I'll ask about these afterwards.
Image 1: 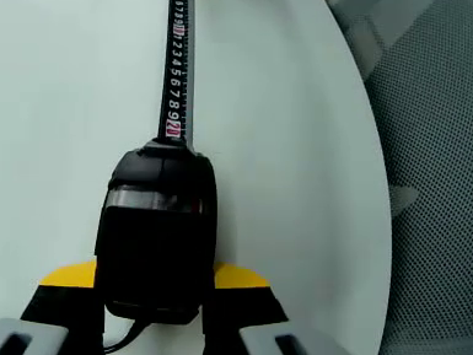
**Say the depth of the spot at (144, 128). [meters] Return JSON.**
{"estimate_m": 0.176}

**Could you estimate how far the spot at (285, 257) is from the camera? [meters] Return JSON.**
{"estimate_m": 0.175}

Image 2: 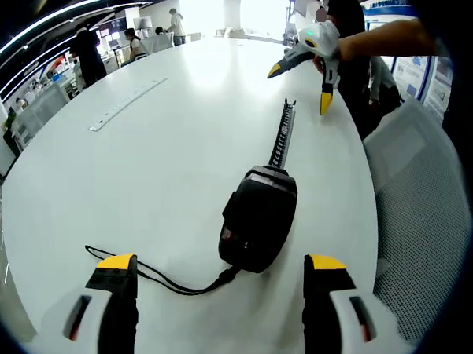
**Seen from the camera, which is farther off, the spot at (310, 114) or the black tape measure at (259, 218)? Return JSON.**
{"estimate": "spot at (310, 114)"}

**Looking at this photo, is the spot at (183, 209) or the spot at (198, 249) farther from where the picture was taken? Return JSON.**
{"estimate": "spot at (183, 209)"}

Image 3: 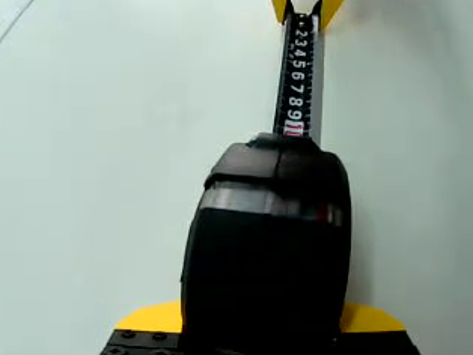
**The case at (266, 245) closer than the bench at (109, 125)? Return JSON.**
{"estimate": true}

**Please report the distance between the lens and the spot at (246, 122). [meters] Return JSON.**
{"estimate_m": 0.189}

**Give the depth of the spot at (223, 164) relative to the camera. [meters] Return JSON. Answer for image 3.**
{"estimate_m": 0.085}

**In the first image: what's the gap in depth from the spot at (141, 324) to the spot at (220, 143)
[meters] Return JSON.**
{"estimate_m": 0.048}

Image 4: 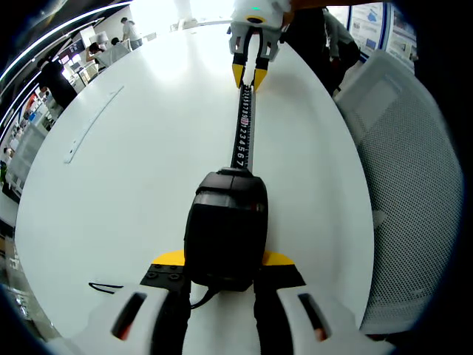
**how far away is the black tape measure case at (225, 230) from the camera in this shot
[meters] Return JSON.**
{"estimate_m": 0.074}

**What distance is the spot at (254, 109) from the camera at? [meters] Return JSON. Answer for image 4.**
{"estimate_m": 0.230}

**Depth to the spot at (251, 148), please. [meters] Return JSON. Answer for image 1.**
{"estimate_m": 0.191}

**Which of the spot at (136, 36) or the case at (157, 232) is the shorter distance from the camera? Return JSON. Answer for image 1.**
{"estimate": "case at (157, 232)"}

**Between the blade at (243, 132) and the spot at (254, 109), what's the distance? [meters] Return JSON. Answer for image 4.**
{"estimate_m": 0.059}

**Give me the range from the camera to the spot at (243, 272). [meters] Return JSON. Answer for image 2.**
{"estimate_m": 0.145}

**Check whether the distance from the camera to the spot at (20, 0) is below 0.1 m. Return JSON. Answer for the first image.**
{"estimate": false}

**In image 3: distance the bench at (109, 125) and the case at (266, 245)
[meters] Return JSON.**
{"estimate_m": 0.169}

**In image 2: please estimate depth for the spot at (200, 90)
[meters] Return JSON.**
{"estimate_m": 0.374}

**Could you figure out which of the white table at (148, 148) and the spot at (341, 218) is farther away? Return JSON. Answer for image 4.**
{"estimate": "white table at (148, 148)"}

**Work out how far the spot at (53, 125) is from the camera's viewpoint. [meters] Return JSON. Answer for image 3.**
{"estimate_m": 0.216}

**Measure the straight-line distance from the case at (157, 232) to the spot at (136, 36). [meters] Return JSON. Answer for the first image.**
{"estimate_m": 0.200}

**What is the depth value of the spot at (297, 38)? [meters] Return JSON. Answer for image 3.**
{"estimate_m": 0.202}

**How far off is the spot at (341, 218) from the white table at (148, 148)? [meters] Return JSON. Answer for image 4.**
{"estimate_m": 0.277}

